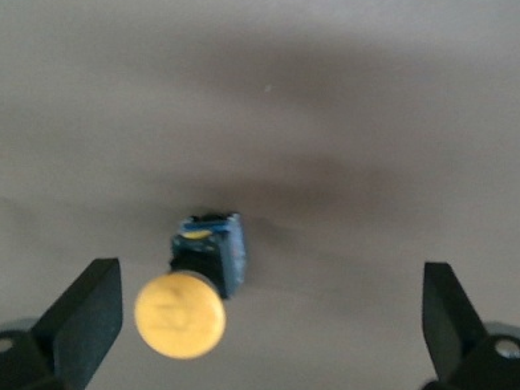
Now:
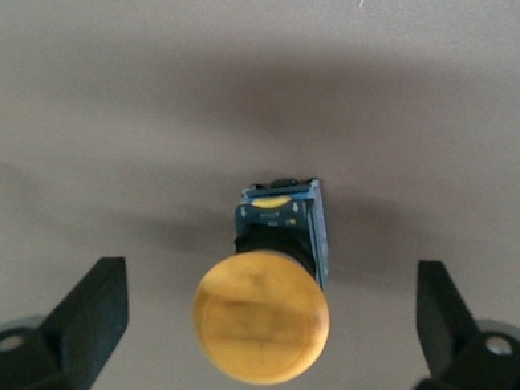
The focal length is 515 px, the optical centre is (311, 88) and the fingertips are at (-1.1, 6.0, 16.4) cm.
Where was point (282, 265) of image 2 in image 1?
[192, 283]
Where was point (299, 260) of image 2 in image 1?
[209, 278]
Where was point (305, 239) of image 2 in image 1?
[218, 261]
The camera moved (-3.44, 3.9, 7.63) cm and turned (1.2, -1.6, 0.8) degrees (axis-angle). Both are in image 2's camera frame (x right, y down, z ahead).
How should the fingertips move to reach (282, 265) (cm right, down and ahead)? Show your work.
Match in image 1: (192, 283)
Lens distortion: small
Without the rotation = (192, 283) rotated by (-1.2, 1.6, -0.8) degrees = (209, 296)
Parallax in x = 209 - 282 = -73 px
Pixels from centre = 209 - 311 = -102 px
Depth = (focal length × move right - pixels from centre × move ahead) / parallax = (515 × (-3.44) - (-102) × 7.63) / (-73) = (-1771.6 - (-778.26)) / (-73) = -993.34 / (-73) = 13.6 cm
Right of the camera = (x - centre x) × depth / focal length = (282 - 311) × 13.6 / 515 = -0.8 cm
Down from the camera = (y - centre y) × depth / focal length = (265 - 88) × 13.6 / 515 = 4.7 cm
From the fingertips = (right, down, depth) - fingertips = (-0.8, 4.7, 13.6) - (-1.1, 6.0, 16.4) = (0.3, -1.3, -2.8) cm
Between the fingers? maybe
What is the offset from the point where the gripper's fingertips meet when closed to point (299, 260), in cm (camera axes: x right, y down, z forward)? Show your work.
Match in image 1: (209, 278)
Lens distortion: small
Without the rotation = (209, 278) rotated by (-1.2, 1.6, -0.8) degrees = (226, 291)
Parallax in x = 226 - 299 = -73 px
Pixels from centre = 226 - 311 = -85 px
Depth = (focal length × move right - pixels from centre × move ahead) / parallax = (515 × (-3.44) - (-85) × 7.63) / (-73) = (-1771.6 - (-648.55)) / (-73) = -1123.05 / (-73) = 15.4 cm
Right of the camera = (x - centre x) × depth / focal length = (299 - 311) × 15.4 / 515 = -0.4 cm
Down from the camera = (y - centre y) × depth / focal length = (260 - 88) × 15.4 / 515 = 5.1 cm
From the fingertips = (right, down, depth) - fingertips = (-0.4, 5.1, 15.4) - (-1.1, 6.0, 16.4) = (0.7, -0.9, -1.0) cm
Between the fingers? yes
